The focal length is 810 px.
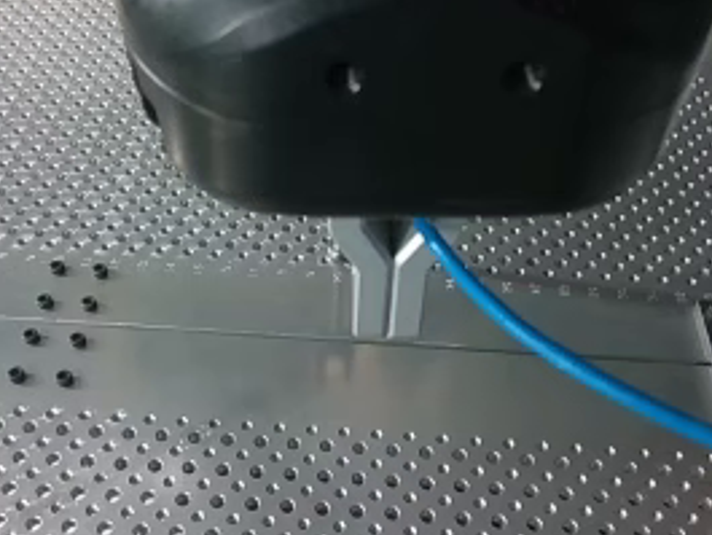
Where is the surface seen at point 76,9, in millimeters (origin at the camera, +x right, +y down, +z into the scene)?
(-270, -249, 786)

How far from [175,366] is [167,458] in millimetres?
66

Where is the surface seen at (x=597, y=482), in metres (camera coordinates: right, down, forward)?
(0.141, 0.126, 0.482)

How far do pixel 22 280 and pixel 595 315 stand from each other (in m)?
0.397

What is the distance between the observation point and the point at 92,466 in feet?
1.562

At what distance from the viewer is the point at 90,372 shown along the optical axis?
515 millimetres

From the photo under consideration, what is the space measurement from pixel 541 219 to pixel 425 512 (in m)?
0.256

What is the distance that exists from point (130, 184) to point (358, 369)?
243 mm

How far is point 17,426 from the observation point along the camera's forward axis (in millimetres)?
487

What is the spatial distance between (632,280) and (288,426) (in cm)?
26.9

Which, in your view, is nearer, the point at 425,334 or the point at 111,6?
the point at 425,334

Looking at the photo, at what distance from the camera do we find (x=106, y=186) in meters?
0.627

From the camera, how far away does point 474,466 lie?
0.485 m

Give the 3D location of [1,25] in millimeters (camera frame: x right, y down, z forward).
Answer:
(-333, -227, 762)

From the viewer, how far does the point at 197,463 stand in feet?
1.567

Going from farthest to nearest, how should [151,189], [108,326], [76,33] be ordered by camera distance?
[76,33], [151,189], [108,326]

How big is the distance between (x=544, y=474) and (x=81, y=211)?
0.378m

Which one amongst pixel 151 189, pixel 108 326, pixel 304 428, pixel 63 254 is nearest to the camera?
pixel 304 428

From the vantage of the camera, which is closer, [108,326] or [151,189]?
[108,326]

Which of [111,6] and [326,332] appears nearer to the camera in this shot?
[326,332]

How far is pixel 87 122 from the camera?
2.219 feet

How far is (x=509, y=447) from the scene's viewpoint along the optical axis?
49.9 cm

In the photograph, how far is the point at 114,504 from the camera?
0.458 metres
